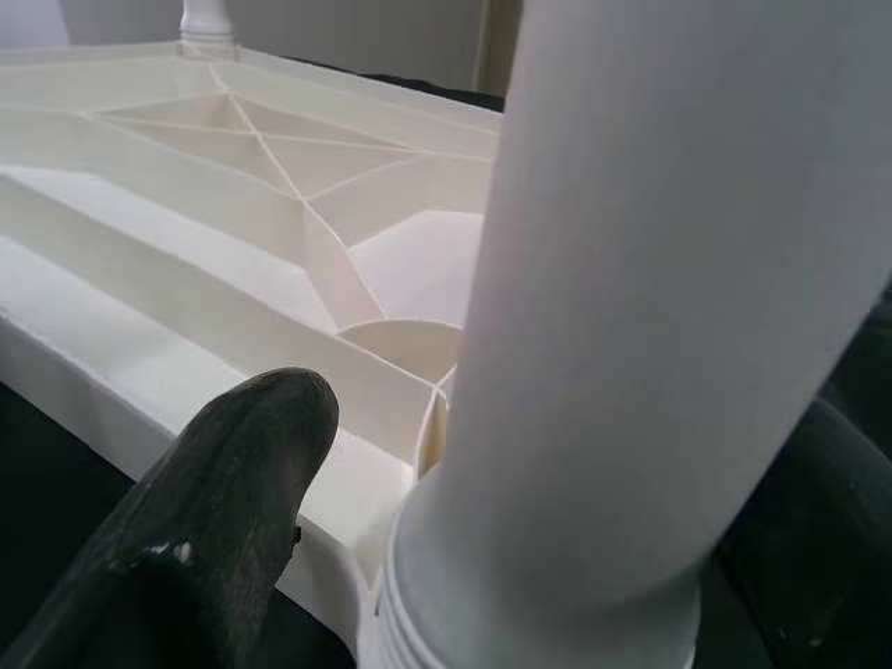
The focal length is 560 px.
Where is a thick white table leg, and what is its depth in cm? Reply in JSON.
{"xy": [583, 498], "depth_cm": 5.7}
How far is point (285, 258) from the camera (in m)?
0.228
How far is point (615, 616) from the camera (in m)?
0.064
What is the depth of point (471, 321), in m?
0.061
